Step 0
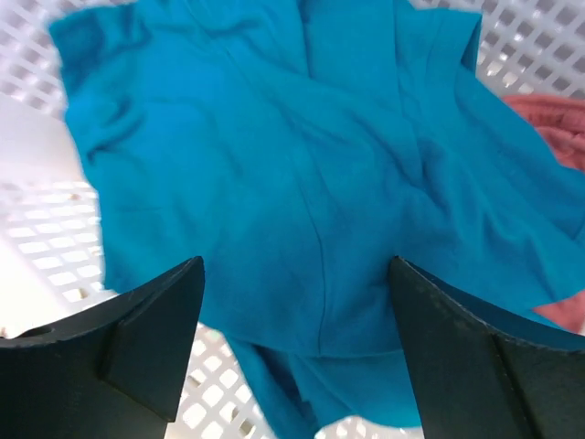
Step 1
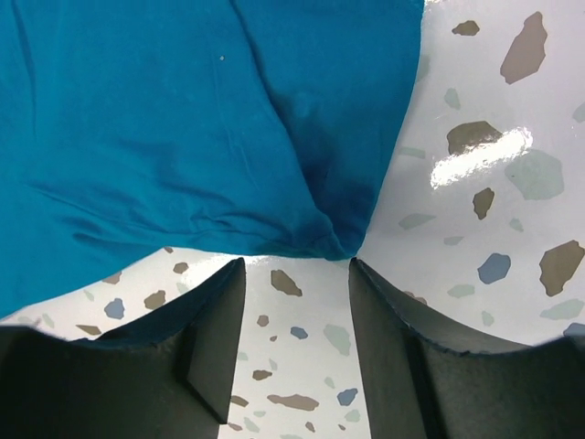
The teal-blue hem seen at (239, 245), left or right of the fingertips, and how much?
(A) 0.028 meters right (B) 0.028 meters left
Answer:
(B) 0.028 meters left
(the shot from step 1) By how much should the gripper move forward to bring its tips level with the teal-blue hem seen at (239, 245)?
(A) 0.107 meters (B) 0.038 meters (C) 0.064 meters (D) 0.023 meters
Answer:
(D) 0.023 meters
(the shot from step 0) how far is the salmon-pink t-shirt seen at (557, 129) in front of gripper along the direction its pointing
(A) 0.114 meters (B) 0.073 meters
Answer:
(B) 0.073 meters
